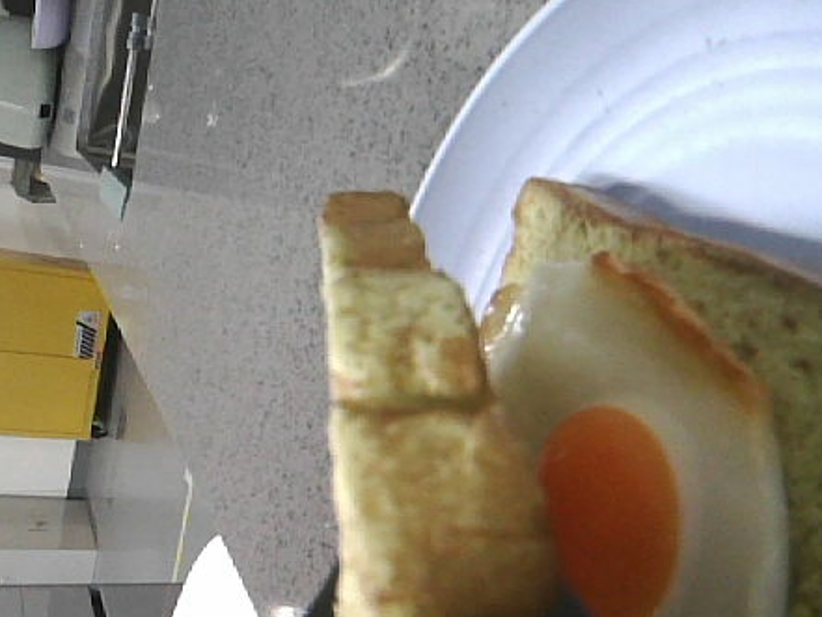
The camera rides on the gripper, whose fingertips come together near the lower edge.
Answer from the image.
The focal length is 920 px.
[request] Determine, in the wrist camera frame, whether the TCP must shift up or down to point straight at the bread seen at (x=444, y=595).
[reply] up
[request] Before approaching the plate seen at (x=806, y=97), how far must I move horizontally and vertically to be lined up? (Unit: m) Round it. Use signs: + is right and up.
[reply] 0.06, 0.06
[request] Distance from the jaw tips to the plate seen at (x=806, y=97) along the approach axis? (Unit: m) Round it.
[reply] 0.07
